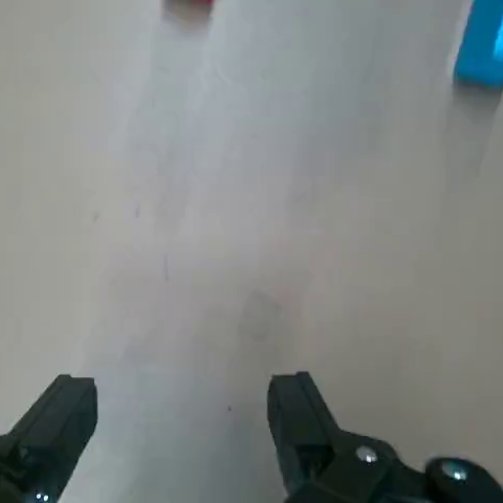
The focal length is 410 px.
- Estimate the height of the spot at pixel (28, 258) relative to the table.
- about 0.0 centimeters
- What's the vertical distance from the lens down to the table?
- about 26.7 centimeters
